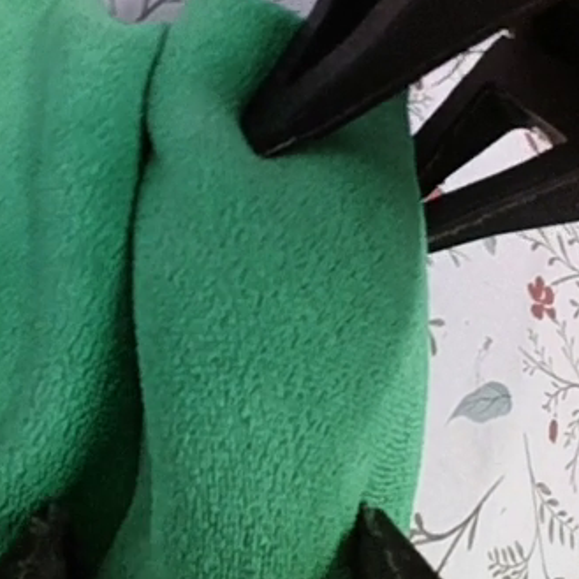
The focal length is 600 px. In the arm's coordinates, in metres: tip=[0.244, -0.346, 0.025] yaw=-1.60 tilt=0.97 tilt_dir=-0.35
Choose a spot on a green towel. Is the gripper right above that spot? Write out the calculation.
Green towel: pixel (30, 285)
Where the gripper would land: (210, 538)
Offset right in the picture ~ -0.032 m
Offset up in the picture ~ 0.045 m
Picture right, in the arm's axes = (cos(yaw), sin(yaw)) = (cos(-1.60), sin(-1.60)) = (-0.029, -1.000)
Picture up, in the arm's axes = (-sin(yaw), cos(yaw)) = (1.000, -0.029)
Move = offset right * picture right + offset up * picture up = -0.032 * (-0.029, -1.000) + 0.045 * (1.000, -0.029) = (0.046, 0.031) m
Goal = tip + move = (0.244, -0.346) + (0.046, 0.031) = (0.290, -0.315) m
Length of the move = sqrt(0.046**2 + 0.031**2) = 0.055 m
Lined up (within 0.02 m)? 0.055 >= 0.02, so no
